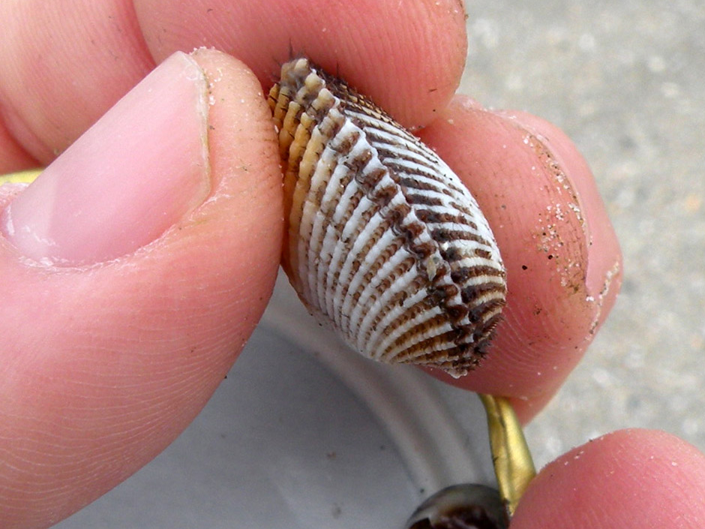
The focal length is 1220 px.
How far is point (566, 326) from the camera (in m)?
0.114
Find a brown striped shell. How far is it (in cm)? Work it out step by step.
Position in the image: (382, 229)
Opposite edges: (283, 65), (467, 370)
Size in pixels = √((467 - 283)² + (370 - 65)²) = 356 px
Real size ≈ 2.8 cm
Distance = focal length · real size / size in pixels = 1220 · 2.8 / 356 = 9.6 cm
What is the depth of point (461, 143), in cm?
11.4
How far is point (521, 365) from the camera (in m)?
0.114
